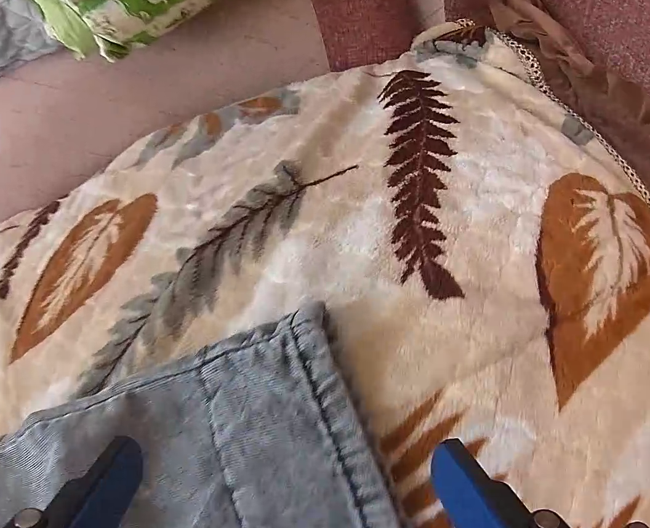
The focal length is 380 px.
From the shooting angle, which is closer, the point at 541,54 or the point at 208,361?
the point at 208,361

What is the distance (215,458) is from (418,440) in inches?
3.68

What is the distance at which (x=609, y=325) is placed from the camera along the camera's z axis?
161 mm

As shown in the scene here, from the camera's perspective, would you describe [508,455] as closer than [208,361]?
Yes

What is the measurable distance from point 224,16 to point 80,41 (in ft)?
0.416

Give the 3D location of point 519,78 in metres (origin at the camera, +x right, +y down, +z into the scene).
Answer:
(0.176, -0.174, 0.280)

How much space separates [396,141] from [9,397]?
1.122ft

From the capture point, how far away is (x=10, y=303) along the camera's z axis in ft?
0.838

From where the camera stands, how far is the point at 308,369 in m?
0.164

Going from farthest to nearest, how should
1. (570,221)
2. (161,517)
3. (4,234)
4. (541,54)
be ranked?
(4,234) > (541,54) > (570,221) > (161,517)

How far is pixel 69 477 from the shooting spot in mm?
137

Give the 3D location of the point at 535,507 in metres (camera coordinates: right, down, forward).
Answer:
(0.099, 0.101, 0.124)

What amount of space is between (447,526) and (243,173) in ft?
0.827

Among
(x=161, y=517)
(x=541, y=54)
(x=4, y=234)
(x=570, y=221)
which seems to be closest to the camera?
(x=161, y=517)

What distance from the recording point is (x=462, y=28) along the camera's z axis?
0.314 metres

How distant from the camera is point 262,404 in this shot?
0.528ft

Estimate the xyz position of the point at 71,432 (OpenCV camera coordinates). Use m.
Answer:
(-0.137, 0.086, 0.155)

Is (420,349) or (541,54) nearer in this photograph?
(420,349)

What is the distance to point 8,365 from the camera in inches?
8.47

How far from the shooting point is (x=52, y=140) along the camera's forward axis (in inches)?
12.31

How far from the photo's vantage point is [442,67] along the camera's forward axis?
0.305m

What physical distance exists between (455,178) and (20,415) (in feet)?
1.114

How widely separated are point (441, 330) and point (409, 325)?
0.053 feet
